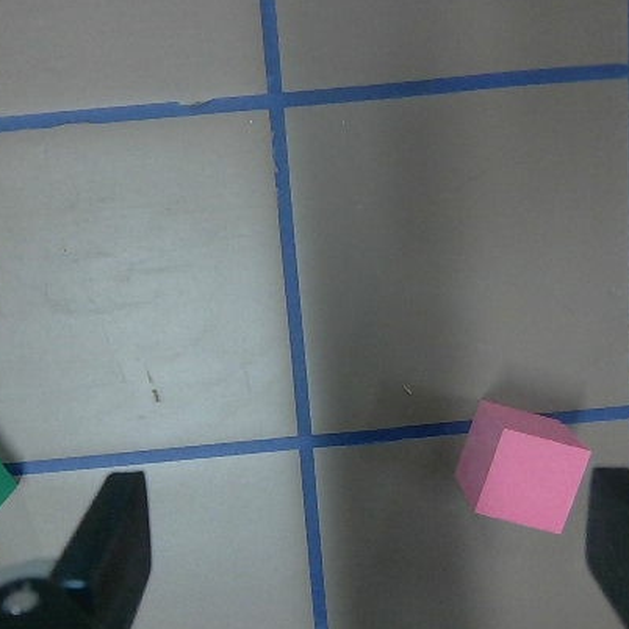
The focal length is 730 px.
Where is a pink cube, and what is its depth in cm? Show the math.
Location: (523, 463)
Edges: (463, 451), (579, 484)
Span in pixels = sqrt((579 - 463)**2 + (484 - 451)**2) = 121 px
True span ~ 7.8 cm
Distance from the camera = focal length * true span / span in pixels = 730 * 7.8 / 121 = 47.1 cm
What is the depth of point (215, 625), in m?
0.540
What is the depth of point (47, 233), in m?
0.496
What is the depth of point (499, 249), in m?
0.499
